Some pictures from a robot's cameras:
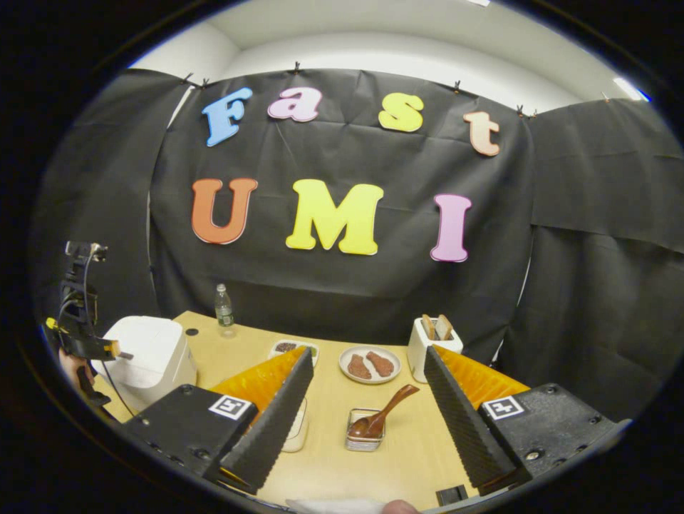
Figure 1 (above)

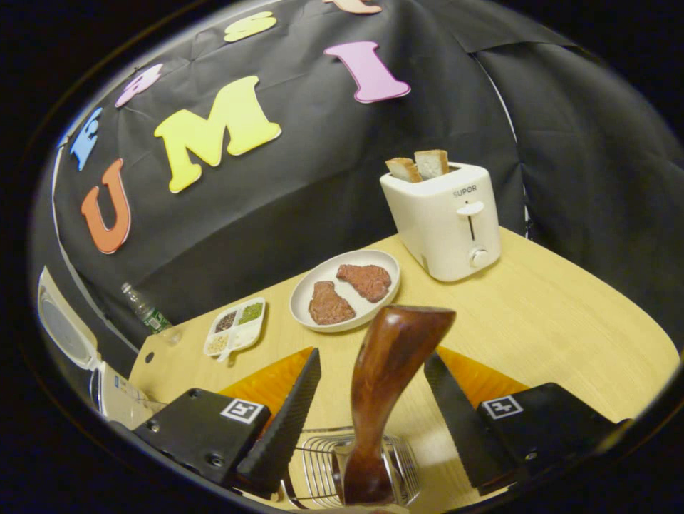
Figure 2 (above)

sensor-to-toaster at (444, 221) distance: 9.7 inches
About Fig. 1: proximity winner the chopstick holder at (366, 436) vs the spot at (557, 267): the chopstick holder at (366, 436)
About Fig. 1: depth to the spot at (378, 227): 35.2 inches
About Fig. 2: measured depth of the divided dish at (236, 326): 16.4 inches
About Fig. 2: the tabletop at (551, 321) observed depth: 6.5 inches
